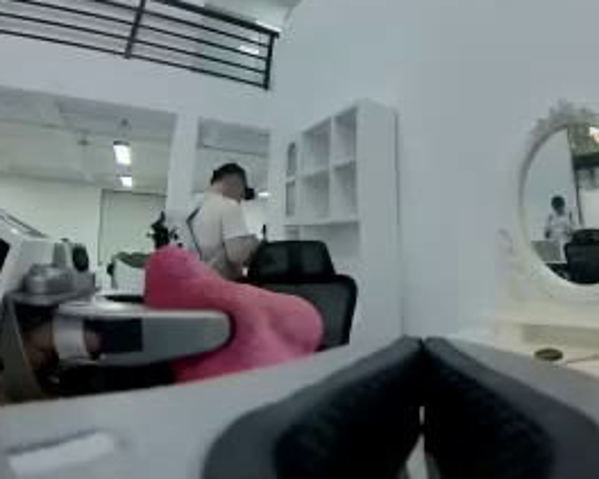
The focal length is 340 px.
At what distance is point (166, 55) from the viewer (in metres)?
3.487

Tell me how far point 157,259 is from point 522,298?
52.31 inches

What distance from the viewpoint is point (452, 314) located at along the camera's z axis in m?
1.560

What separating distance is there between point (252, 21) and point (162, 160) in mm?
2125

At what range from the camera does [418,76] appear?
5.657 feet

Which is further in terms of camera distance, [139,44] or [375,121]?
[139,44]

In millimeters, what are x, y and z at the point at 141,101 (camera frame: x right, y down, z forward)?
(-1652, -1292, 3374)

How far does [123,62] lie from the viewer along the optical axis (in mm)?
3266

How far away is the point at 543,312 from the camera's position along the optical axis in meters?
1.073

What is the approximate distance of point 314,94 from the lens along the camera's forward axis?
288.9cm

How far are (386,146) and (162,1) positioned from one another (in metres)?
3.258

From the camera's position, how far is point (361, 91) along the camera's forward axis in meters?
2.245

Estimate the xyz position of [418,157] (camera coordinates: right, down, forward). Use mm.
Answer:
(631, -437, 1745)

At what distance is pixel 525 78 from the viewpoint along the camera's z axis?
1112 millimetres

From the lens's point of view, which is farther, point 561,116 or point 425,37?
point 425,37

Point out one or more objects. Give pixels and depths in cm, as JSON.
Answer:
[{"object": "cloth", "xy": [268, 328], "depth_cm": 25.1}]

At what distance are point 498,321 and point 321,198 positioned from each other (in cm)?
137.6

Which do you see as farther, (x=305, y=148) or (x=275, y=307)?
(x=305, y=148)
